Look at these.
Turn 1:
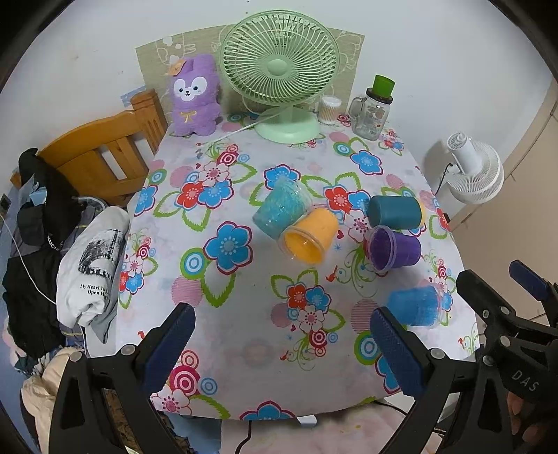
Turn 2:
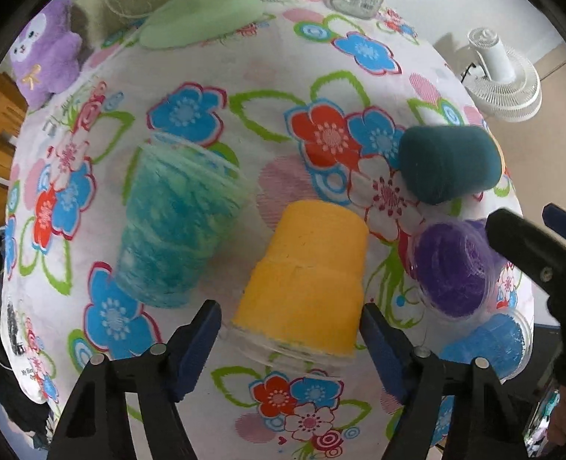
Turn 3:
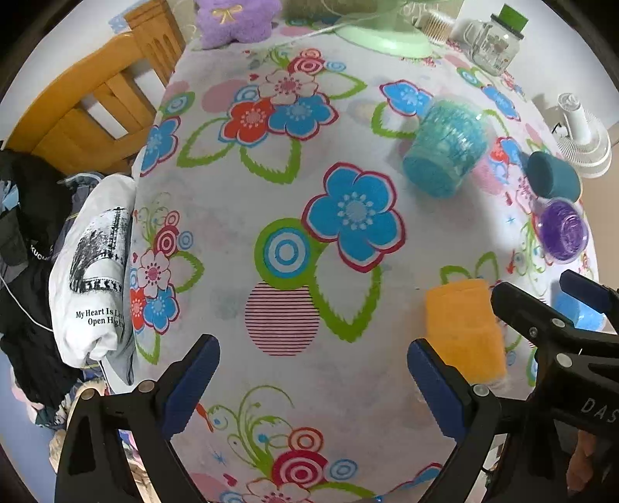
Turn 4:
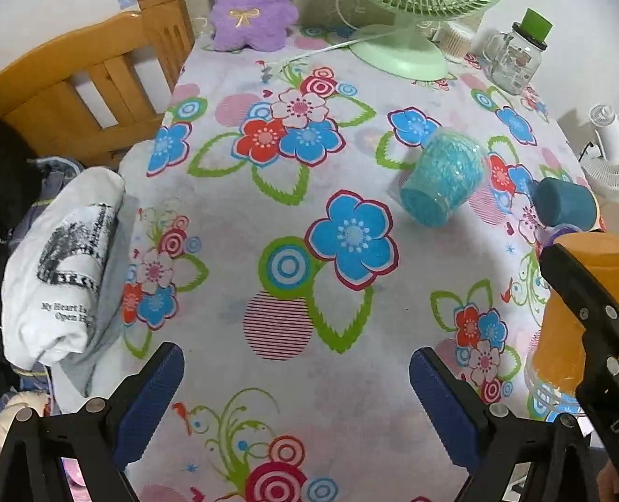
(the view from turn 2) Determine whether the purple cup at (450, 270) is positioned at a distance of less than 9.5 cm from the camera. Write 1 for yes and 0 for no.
0
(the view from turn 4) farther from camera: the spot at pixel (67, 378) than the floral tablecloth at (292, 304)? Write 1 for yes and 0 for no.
1
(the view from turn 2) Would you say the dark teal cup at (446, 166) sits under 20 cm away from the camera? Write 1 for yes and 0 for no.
1
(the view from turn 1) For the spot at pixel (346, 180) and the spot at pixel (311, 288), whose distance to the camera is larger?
the spot at pixel (346, 180)
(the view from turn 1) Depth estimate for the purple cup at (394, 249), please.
28.8 cm
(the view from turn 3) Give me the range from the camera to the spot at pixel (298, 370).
17.3 cm
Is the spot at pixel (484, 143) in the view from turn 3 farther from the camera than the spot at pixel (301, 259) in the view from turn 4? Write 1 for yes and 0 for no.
0
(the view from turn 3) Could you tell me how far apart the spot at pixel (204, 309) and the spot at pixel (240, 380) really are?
6.6 cm
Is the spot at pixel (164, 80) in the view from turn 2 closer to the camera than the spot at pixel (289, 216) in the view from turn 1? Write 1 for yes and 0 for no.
1
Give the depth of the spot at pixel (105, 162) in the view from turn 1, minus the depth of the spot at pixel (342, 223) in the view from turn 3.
37.3 cm
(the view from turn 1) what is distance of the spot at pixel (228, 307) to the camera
31.2 cm
